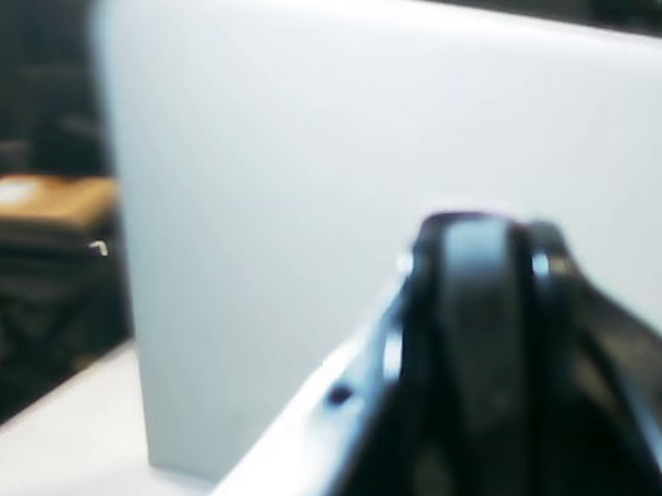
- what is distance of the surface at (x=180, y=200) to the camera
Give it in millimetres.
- Roughly 676 mm from the viewpoint.
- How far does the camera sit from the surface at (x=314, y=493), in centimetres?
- Approximately 7.1 cm.
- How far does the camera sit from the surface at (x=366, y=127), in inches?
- About 22.4 in from the camera.
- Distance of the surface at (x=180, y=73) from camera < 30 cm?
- no
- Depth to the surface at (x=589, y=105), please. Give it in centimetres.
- The surface at (x=589, y=105) sits about 48.6 cm away.
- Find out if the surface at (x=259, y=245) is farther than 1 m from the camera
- no
